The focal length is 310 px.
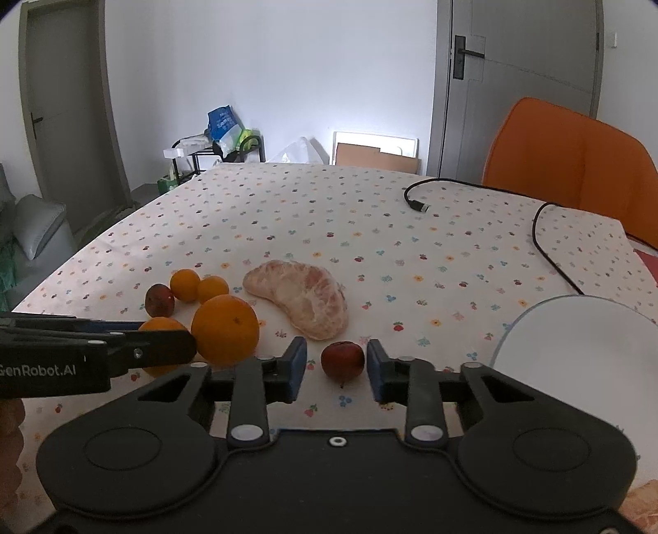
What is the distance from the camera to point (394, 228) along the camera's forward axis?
0.307m

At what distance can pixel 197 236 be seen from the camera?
0.996 ft

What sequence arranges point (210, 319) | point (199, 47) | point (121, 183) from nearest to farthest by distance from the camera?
point (210, 319) → point (199, 47) → point (121, 183)

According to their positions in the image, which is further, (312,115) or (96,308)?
(312,115)

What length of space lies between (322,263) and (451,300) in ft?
0.363

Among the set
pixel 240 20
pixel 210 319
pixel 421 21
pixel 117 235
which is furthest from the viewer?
pixel 240 20

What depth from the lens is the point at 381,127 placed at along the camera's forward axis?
151.4 cm

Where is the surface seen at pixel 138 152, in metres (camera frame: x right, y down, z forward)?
(-1.750, -1.046, 2.122)

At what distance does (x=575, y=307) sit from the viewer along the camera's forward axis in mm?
159

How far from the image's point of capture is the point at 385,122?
58.68 inches

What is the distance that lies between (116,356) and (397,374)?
109mm

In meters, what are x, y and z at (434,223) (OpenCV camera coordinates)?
(0.103, -0.052, 0.316)

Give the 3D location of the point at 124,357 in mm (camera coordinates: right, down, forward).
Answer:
(-88, 36, 101)

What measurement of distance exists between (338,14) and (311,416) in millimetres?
1768

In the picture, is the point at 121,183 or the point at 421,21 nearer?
the point at 421,21

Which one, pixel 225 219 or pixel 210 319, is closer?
pixel 210 319

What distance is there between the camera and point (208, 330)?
163 mm

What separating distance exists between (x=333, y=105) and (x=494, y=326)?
164.1 cm

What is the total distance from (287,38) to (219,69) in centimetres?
51.9

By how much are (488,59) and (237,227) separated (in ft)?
4.975

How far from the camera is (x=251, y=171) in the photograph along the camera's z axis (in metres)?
0.467

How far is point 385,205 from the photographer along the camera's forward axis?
352 millimetres

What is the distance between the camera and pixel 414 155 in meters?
1.537
